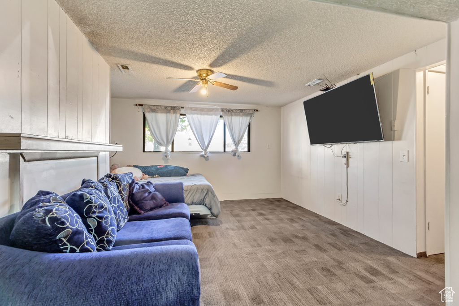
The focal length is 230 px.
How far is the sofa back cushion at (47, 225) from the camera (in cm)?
98.1
